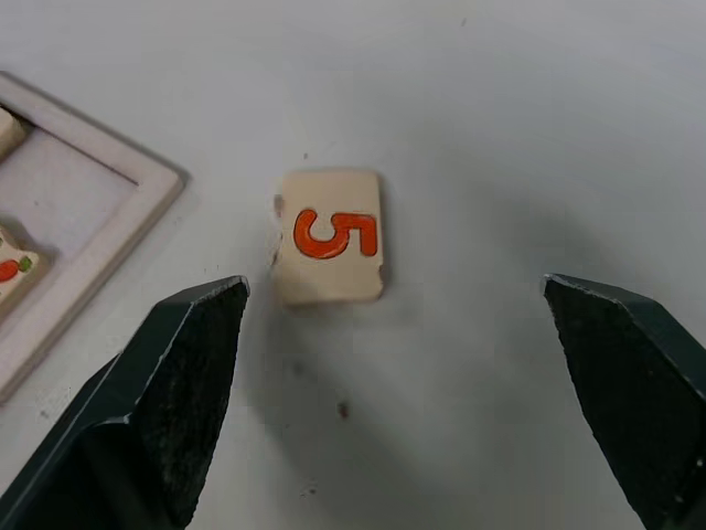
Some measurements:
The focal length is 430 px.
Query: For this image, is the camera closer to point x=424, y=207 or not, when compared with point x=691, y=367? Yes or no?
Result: No.
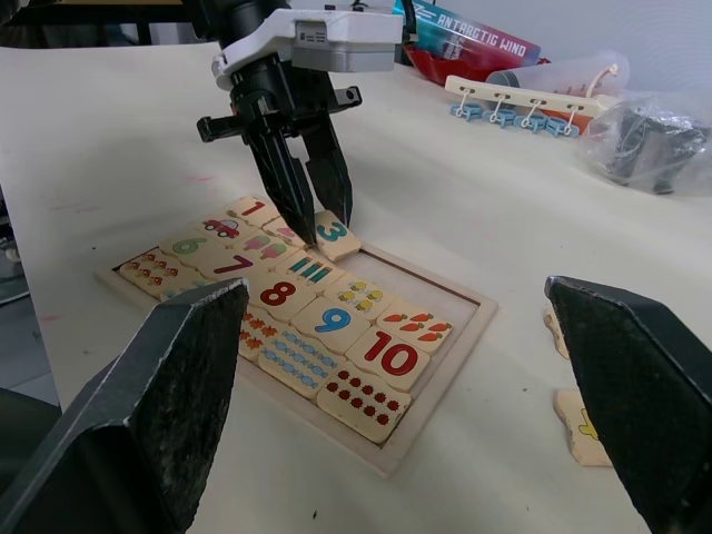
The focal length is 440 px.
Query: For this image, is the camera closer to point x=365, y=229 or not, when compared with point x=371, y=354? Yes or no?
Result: No.
